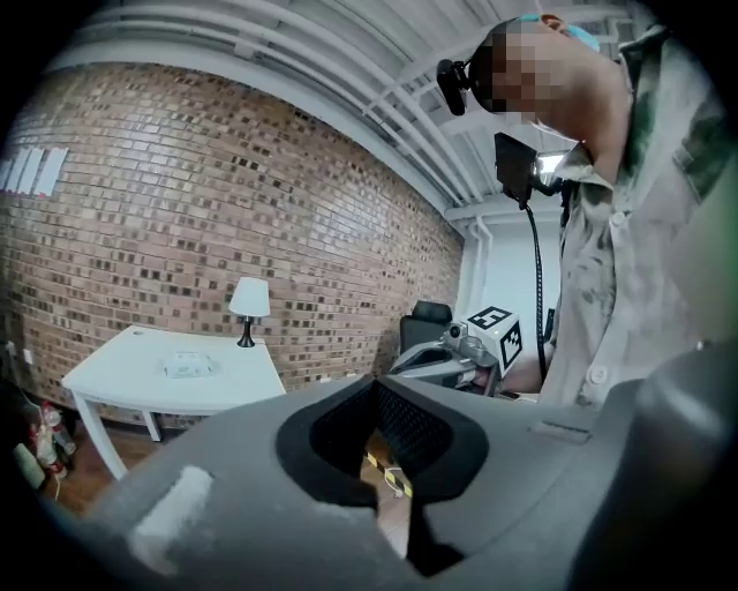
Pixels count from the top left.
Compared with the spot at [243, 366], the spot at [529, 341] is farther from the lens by 95 cm.
